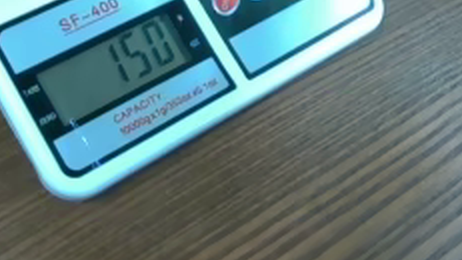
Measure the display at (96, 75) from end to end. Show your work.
Physical size ≈ 5.0 cm
Edges: (50, 99), (177, 35)
Size in pixels = √((177 - 50)² + (99 - 35)²) = 142 px
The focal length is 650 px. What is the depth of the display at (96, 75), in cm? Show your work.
Distance = focal length × physical size / size in pixels = 650 × 5.0 / 142 = 22.9 cm
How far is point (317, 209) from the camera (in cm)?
23.8
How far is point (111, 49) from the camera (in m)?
0.222
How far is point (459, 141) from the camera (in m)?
0.264
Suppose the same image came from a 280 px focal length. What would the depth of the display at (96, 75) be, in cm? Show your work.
Distance = focal length × physical size / size in pixels = 280 × 5.0 / 142 = 9.9 cm
